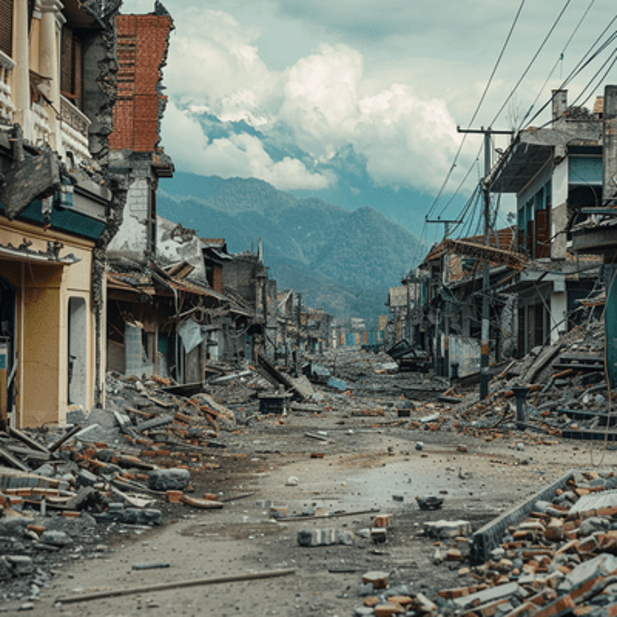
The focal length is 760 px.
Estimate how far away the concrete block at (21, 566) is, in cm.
641.4
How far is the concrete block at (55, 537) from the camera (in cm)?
714.5
